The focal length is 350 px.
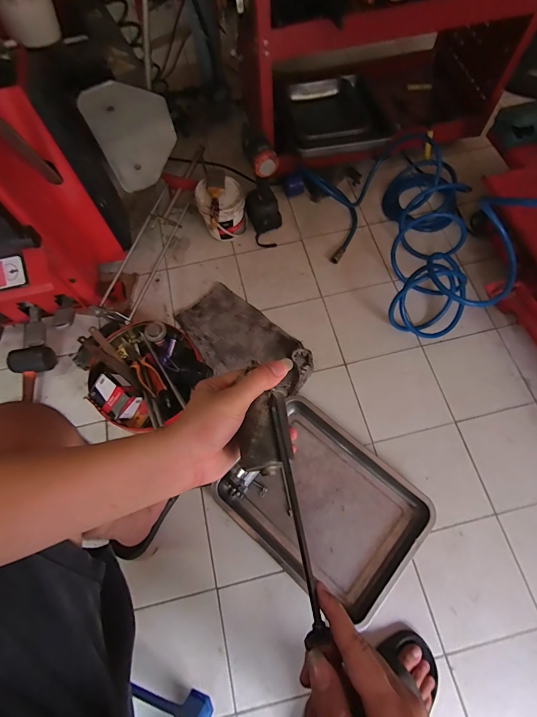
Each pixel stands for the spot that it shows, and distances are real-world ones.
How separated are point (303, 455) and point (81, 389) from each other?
56.5 centimetres

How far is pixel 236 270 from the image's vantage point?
3.234ft

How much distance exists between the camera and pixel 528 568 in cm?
70.4

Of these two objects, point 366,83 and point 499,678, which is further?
point 366,83

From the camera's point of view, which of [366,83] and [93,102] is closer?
[93,102]

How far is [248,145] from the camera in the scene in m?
0.843

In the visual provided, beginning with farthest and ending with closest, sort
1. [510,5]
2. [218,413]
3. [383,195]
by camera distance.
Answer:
[383,195]
[510,5]
[218,413]

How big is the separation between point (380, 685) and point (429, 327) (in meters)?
0.811

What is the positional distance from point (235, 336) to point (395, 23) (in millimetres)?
782

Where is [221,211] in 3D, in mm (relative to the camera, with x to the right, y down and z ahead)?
(-121, -380, 917)

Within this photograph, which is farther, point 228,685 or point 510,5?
point 510,5

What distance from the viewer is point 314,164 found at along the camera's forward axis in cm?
107.1

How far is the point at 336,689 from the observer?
23.6cm

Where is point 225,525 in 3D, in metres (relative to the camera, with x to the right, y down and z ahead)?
(-0.090, 0.351, 0.748)

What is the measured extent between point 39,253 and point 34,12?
1.574 feet

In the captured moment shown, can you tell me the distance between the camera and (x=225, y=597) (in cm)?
70.1

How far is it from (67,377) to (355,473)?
0.729 metres

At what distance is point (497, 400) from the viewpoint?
0.825 metres

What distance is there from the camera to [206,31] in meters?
1.019

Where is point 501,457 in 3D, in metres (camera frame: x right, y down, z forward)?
(0.511, 0.217, 0.780)

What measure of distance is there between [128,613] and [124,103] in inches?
34.39

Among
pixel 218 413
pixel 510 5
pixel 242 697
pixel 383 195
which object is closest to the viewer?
pixel 218 413

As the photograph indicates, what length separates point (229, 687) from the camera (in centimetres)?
64.8
